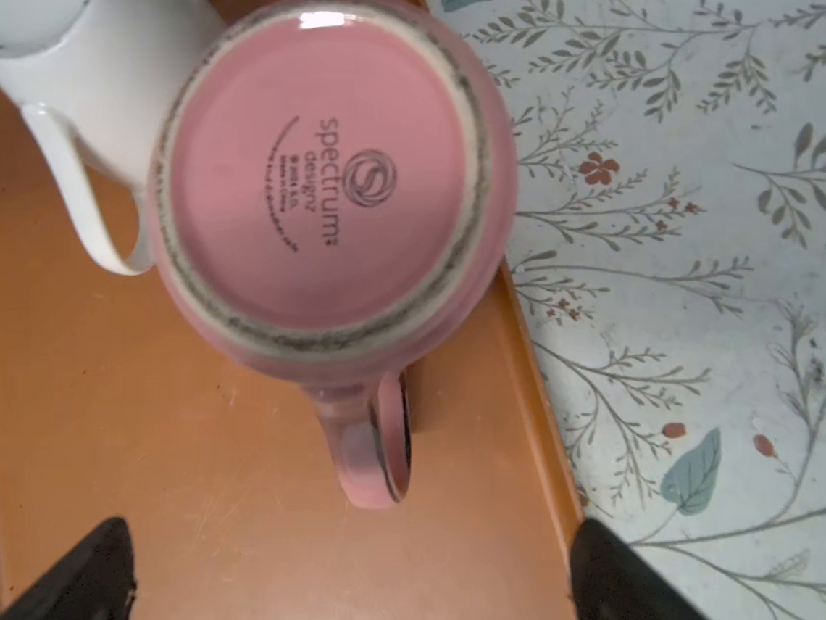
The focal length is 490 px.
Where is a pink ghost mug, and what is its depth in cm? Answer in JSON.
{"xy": [331, 194], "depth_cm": 10.7}
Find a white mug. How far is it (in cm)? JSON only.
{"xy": [90, 28], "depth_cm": 14.0}
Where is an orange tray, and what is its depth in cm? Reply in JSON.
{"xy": [307, 602], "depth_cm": 20.5}
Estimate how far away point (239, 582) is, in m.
0.211
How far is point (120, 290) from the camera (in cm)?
24.0
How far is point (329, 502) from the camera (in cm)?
20.8
